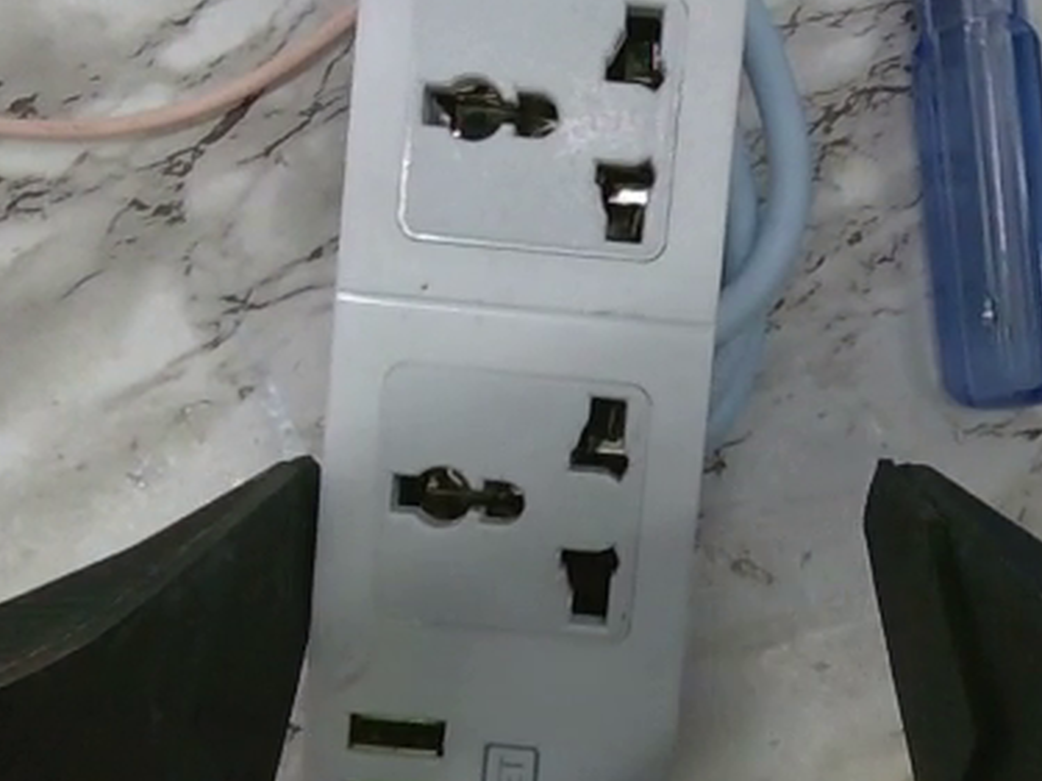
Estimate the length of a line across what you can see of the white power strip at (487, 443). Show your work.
True size ≈ 4.7 cm
Endpoints: (329, 428), (700, 464)
Apparent size = √((700 - 329)² + (464 - 428)²) = 373 px
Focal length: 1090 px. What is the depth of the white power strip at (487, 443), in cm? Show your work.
Depth = focal length · true size / apparent size = 1090 · 4.7 / 373 = 13.7 cm
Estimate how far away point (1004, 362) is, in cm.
18.9
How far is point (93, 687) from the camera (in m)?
0.085
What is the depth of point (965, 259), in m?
0.191
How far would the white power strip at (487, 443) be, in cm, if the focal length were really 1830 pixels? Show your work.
Depth = focal length · true size / apparent size = 1830 · 4.7 / 373 = 23.1 cm
